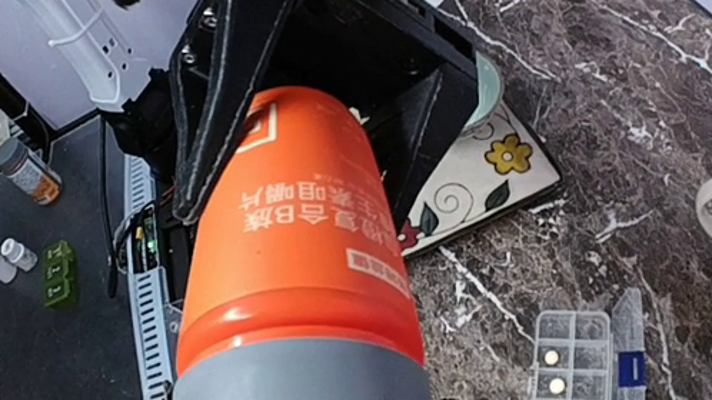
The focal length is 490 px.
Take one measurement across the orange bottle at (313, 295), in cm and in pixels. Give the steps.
True size ≈ 4.6 cm
Edge pixels: (183, 319), (407, 279)
Size in the image = √((407 - 183)² + (319 - 279)²) = 228 px
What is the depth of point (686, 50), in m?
0.47
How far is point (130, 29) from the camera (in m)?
0.69
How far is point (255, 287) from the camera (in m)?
0.09
